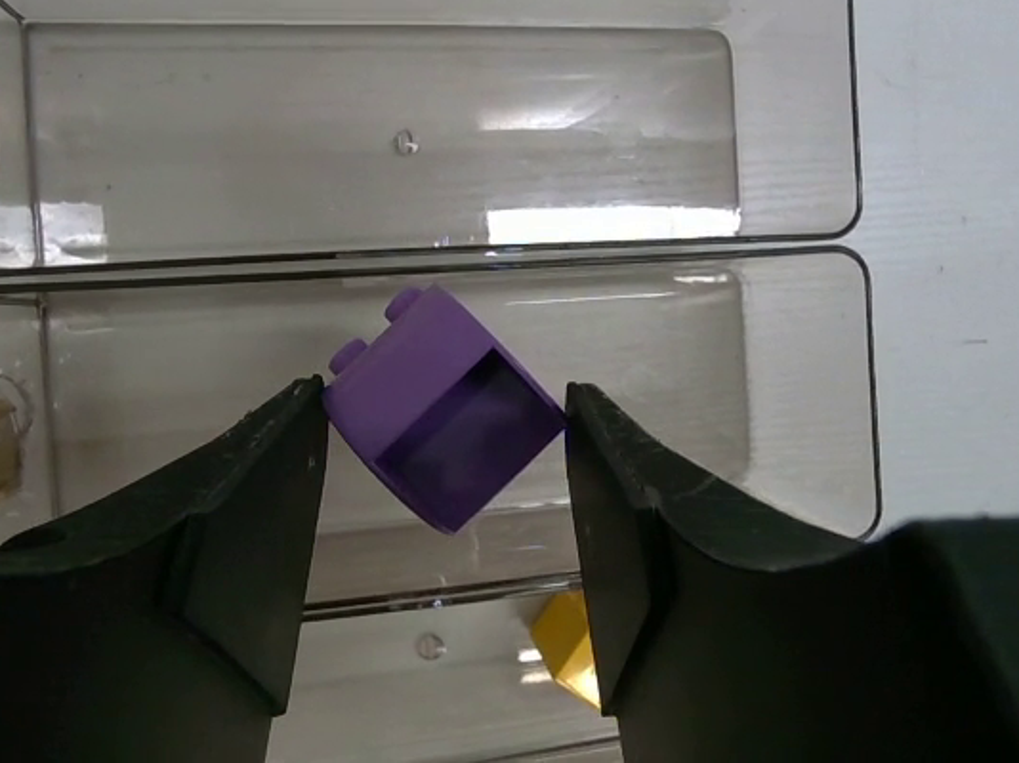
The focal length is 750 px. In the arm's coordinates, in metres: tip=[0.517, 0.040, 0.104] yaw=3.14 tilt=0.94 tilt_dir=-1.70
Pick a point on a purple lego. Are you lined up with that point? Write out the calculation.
Purple lego: at (439, 411)
Spot straight below the gripper: (443, 397)
Gap right in the image ≈ -0.001 m
Gap up in the image ≈ -0.002 m
Image right, in the arm's axes = (cos(yaw), sin(yaw)) = (cos(3.14), sin(3.14)) = (-1.000, 0.002)
Image up, in the arm's axes = (-sin(yaw), cos(yaw)) = (-0.002, -1.000)
Move = gap right × image right + gap up × image up = -0.001 × (-1.000, 0.002) + (-0.002) × (-0.002, -1.000) = (0.001, 0.002) m
Target = tip + move = (0.517, 0.040) + (0.001, 0.002) = (0.518, 0.042) m
Distance to move = √(0.001² + 0.002²) = 0.002 m
Lined up (within 0.02 m)? 0.002 < 0.02, so yes
